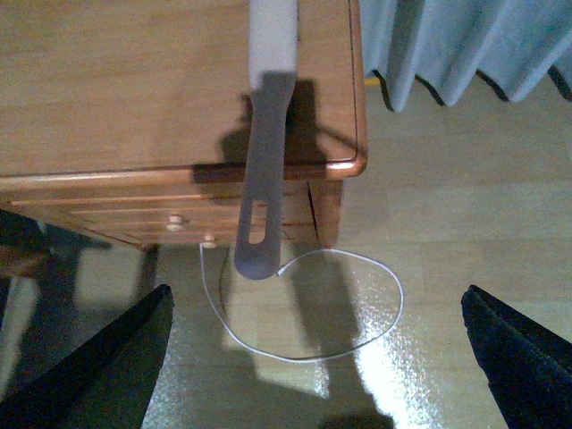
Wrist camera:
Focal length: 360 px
<question>What's the distance from my viewpoint to the surface at (490, 274)? Report lengths in meters. Just the number.</question>
<answer>0.698</answer>
<question>What's the distance from my viewpoint to the surface at (547, 192)? Report lengths in meters. Just the number.</question>
<answer>0.741</answer>
<question>What's the distance from my viewpoint to the surface at (8, 164)? Report lengths in meters. Just the number.</question>
<answer>0.333</answer>
<question>What's the distance from my viewpoint to the surface at (79, 158)? Report lengths in meters. Just the number.</question>
<answer>0.329</answer>
<question>What's the distance from my viewpoint to the surface at (557, 166)? Report lengths in meters. Just the number.</question>
<answer>0.757</answer>
